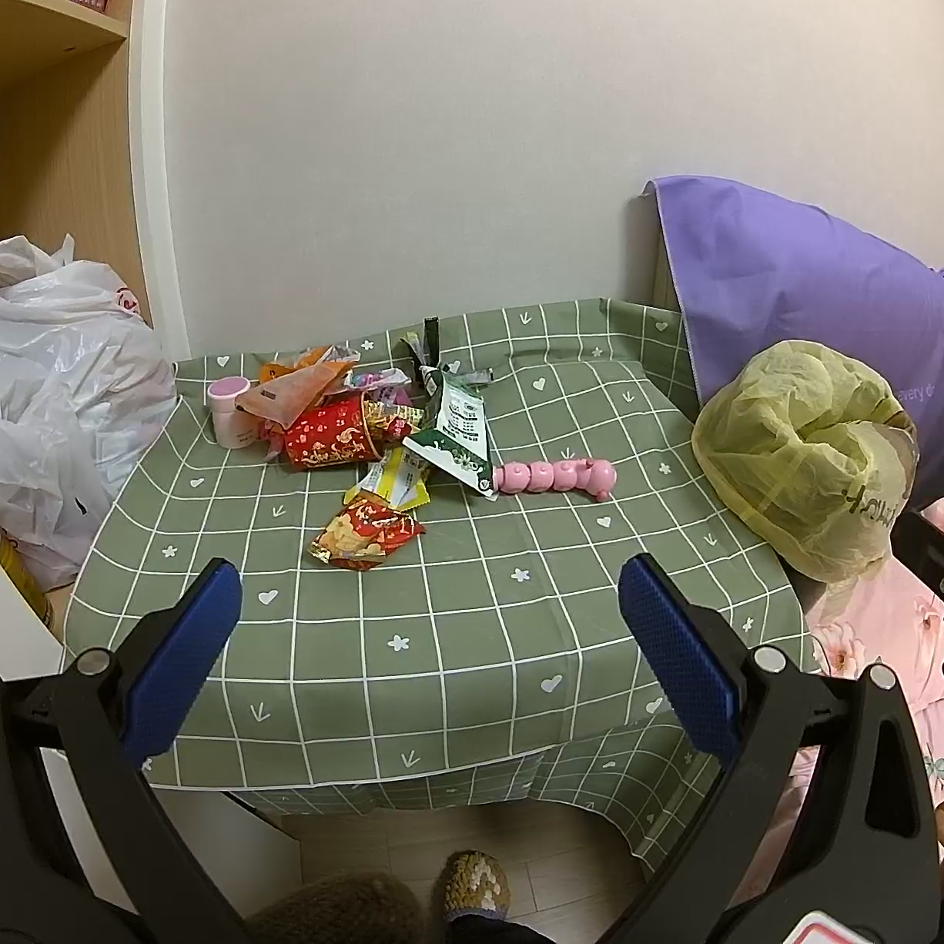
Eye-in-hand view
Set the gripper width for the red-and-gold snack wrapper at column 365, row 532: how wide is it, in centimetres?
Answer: Somewhere near 6.4 centimetres.
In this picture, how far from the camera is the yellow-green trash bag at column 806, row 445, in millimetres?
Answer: 289 millimetres or so.
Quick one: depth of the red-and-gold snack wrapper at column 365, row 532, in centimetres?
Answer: Its depth is about 35.8 centimetres.
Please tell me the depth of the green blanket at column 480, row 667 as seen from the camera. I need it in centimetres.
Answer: About 28.1 centimetres.
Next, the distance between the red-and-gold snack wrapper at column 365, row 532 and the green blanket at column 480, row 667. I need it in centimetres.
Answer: Roughly 13.6 centimetres in a straight line.
